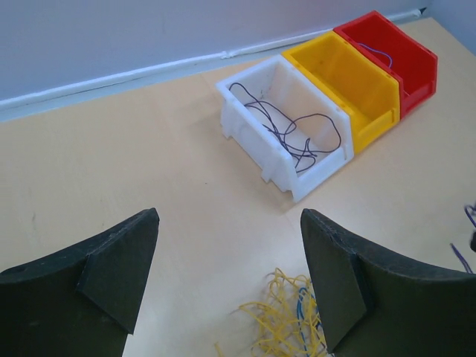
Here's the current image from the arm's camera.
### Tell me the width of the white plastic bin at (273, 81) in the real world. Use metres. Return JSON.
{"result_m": 0.130}

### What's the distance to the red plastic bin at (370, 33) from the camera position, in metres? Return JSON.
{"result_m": 0.520}

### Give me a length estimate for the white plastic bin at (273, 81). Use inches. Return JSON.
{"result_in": 7.3}

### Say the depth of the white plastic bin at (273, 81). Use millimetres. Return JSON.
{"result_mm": 442}

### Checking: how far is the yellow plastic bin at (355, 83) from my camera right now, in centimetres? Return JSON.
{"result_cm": 47.7}

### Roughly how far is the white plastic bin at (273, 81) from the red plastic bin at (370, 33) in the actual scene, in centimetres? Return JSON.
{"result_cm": 23.2}

